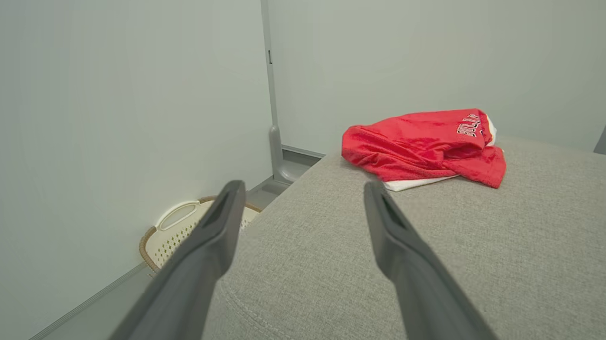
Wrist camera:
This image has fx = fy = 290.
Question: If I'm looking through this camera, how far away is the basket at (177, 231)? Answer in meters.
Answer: Depth: 0.669 m.

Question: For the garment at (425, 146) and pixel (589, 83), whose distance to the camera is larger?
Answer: I'd go with pixel (589, 83).

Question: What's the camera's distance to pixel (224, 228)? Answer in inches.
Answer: 3.2 in from the camera.

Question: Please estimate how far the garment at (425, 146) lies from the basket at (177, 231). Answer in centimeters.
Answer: Close to 56.5 cm.

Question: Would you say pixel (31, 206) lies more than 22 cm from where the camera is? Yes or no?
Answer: yes

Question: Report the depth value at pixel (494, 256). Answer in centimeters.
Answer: 26.3 cm.

